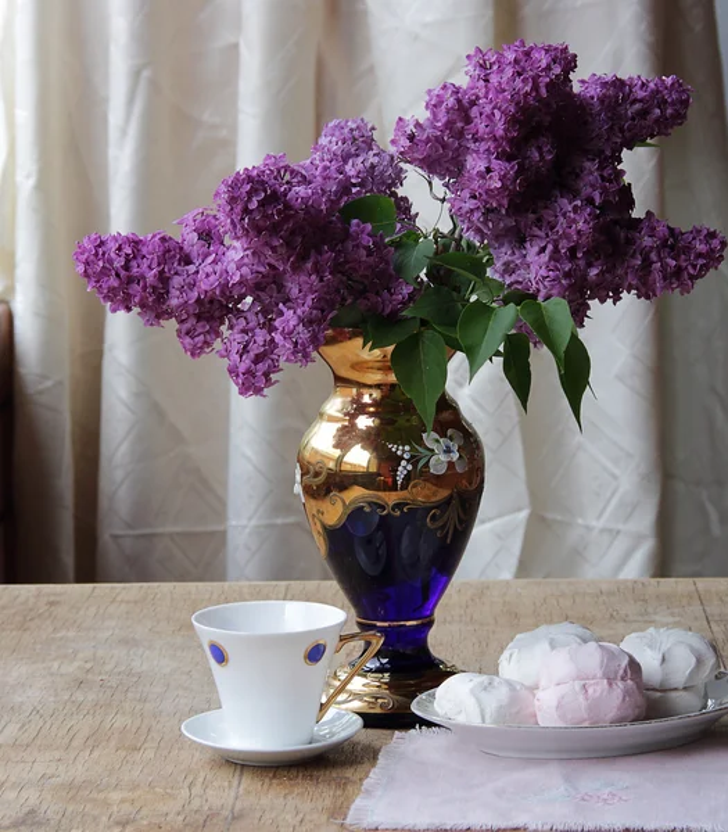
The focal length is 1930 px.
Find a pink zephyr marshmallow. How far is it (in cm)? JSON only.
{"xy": [590, 687], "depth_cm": 120.3}
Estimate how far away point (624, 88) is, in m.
1.32
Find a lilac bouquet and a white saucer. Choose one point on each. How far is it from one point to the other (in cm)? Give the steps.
Lilac bouquet: pixel (402, 269), depth ≈ 130.1 cm
White saucer: pixel (289, 756), depth ≈ 122.5 cm
Offset across the image ≈ 32.3 cm
Depth offset = 130.1 − 122.5 = 7.6 cm
Total distance = √(offset across the image² + depth offset²) = √(32.3² + 7.6²) = 33.2 cm
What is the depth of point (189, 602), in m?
1.75
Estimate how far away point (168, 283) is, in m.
1.30
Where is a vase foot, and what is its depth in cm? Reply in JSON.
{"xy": [388, 694], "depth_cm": 134.5}
